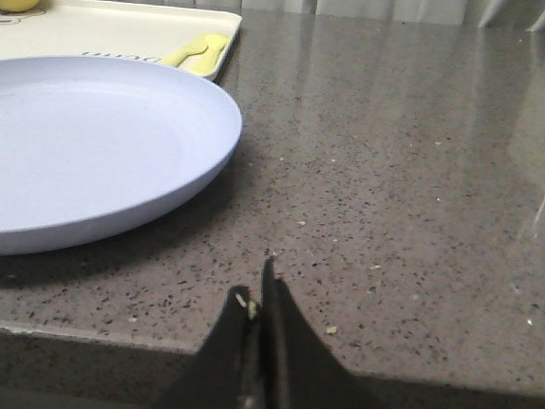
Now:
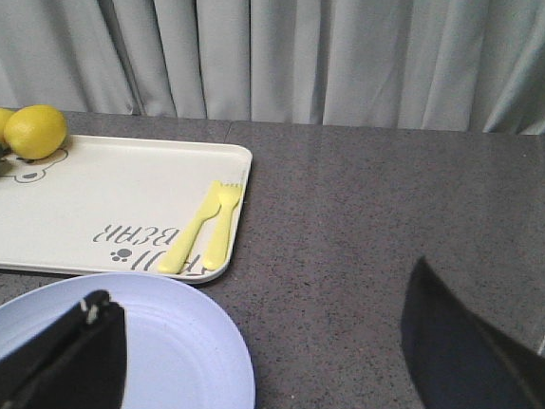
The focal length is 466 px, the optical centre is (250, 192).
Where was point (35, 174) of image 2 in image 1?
[10, 20]
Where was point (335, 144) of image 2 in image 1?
[328, 25]
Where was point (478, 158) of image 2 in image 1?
[473, 41]
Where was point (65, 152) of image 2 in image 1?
[42, 11]
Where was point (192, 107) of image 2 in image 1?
out of view
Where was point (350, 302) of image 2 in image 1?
[344, 110]
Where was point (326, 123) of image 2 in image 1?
[319, 13]
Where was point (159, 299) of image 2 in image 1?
[140, 85]
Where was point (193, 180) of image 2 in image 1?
[179, 34]
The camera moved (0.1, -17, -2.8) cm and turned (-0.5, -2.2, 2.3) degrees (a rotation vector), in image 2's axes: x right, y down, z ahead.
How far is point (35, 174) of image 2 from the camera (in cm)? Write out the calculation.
Match in image 1: (10, 20)
Lens distortion: small
With the camera's turn undone = (10, 20) rotated by (0.5, 2.2, -2.3) degrees = (25, 28)
Parallax in y = 28 - 174 = -146 px
Pixels from centre = 28 - 192 = -164 px
Depth = (focal length * move down - pixels from centre * move ahead) / parallax = (466 * (-17) - (-164) * (-2.8)) / (-146) = (-7922 - 459.2) / (-146) = -8381.2 / (-146) = 57.4 cm
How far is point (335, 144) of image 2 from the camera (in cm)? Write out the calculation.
Match in image 1: (328, 25)
Lens distortion: small
With the camera's turn undone = (328, 25) rotated by (0.5, 2.2, -2.3) degrees = (340, 16)
Parallax in y = 16 - 144 = -128 px
Pixels from centre = 16 - 192 = -176 px
Depth = (focal length * move down - pixels from centre * move ahead) / parallax = (466 * (-17) - (-176) * (-2.8)) / (-128) = (-7922 - 492.8) / (-128) = -8414.8 / (-128) = 65.7 cm
